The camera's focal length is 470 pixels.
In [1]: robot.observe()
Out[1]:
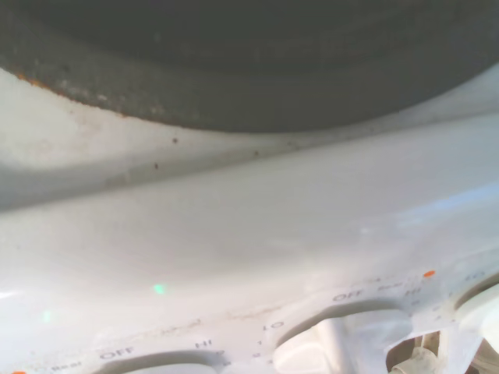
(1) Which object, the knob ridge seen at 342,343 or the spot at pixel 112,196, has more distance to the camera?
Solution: knob ridge seen at 342,343
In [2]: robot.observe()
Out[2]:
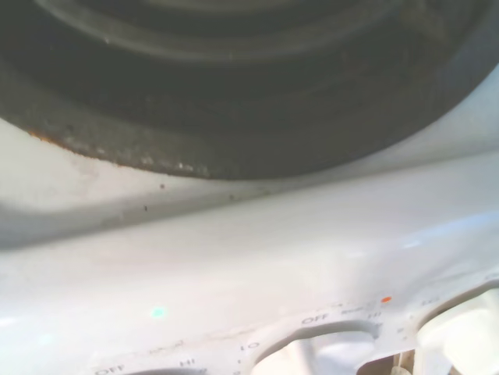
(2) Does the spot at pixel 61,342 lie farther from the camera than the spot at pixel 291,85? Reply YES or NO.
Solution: NO
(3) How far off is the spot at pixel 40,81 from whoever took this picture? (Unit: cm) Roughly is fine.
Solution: 14
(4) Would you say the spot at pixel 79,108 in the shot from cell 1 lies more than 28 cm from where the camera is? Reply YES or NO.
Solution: NO
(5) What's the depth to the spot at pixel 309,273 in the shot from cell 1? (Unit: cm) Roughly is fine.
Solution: 12
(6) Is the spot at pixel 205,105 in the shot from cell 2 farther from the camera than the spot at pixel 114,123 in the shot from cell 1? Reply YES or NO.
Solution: YES
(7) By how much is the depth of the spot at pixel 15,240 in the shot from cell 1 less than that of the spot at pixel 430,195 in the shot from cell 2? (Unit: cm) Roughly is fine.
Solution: 4
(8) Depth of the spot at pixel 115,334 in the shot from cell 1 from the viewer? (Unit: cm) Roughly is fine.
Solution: 12
